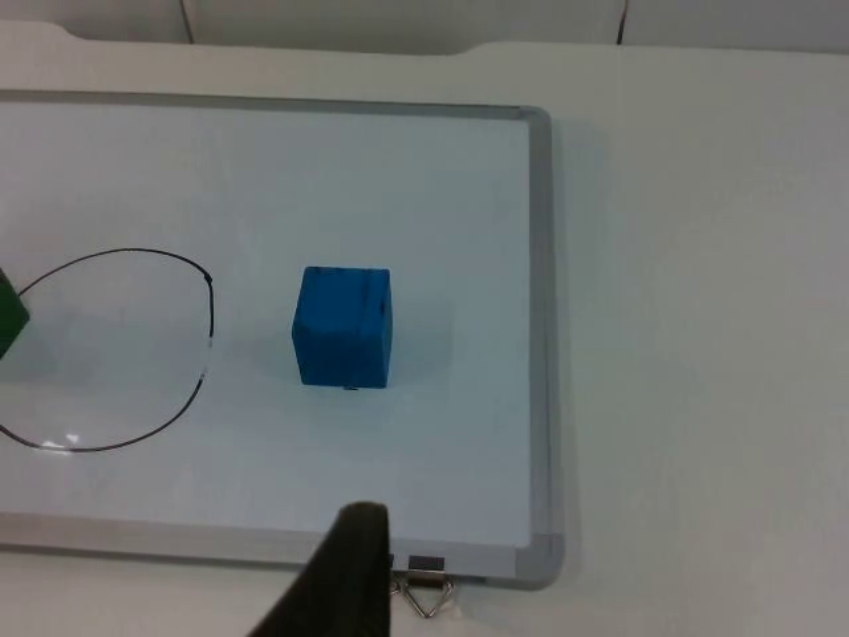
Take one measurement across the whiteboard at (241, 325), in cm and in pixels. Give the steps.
True span ≈ 31.4 cm
Endpoints: (31, 322), (531, 330)
Span in pixels = √((531 - 31)² + (330 - 322)²) = 500 px
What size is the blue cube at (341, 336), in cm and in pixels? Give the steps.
True span ≈ 6.9 cm
Endpoints: (339, 386), (344, 268)
Span in pixels = √((344 - 339)² + (386 - 268)²) = 118 px
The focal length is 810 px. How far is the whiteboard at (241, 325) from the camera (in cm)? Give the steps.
Depth = focal length · true span / span in pixels = 810 · 31.4 / 500 = 50.9 cm
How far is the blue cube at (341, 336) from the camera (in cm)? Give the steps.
Depth = focal length · true span / span in pixels = 810 · 6.9 / 118 = 47.4 cm
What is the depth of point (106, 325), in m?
0.510
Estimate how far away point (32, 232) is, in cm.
56.6
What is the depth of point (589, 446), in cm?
45.3
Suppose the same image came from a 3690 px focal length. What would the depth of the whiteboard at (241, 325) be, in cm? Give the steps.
Depth = focal length · true span / span in pixels = 3690 · 31.4 / 500 = 231.7 cm
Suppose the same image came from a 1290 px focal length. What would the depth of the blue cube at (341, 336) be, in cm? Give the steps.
Depth = focal length · true span / span in pixels = 1290 · 6.9 / 118 = 75.4 cm
